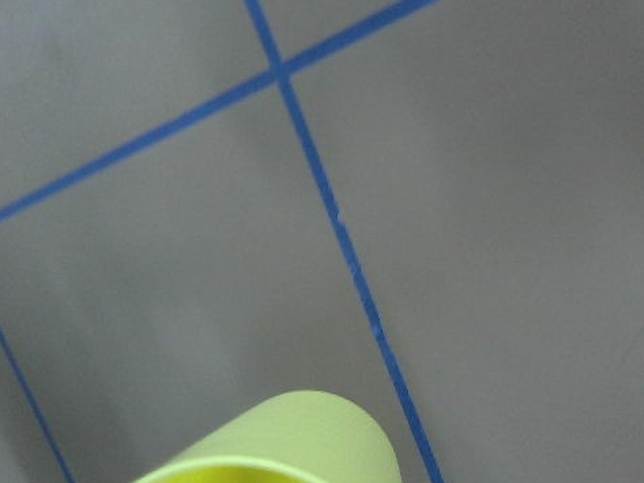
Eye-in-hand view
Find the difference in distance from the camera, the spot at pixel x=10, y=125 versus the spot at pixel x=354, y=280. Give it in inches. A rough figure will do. 4 inches.
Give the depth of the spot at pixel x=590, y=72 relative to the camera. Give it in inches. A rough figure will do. 13 inches.
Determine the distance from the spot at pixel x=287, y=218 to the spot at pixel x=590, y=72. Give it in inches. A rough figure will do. 9 inches.
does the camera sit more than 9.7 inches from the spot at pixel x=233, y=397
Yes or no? Yes.
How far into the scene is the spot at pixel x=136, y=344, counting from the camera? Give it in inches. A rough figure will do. 22 inches.
